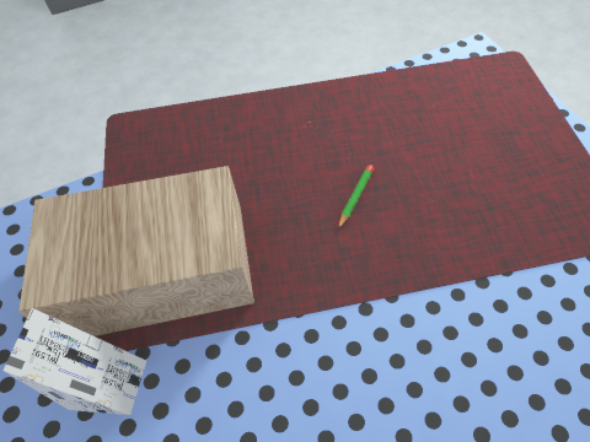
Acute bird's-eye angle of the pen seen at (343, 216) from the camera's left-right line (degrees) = 63
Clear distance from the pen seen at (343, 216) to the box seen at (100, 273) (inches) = 4.2
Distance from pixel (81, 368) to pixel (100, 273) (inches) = 3.4
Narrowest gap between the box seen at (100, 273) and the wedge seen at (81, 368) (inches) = 0.8
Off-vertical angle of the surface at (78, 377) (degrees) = 28
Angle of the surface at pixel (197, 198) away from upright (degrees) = 90
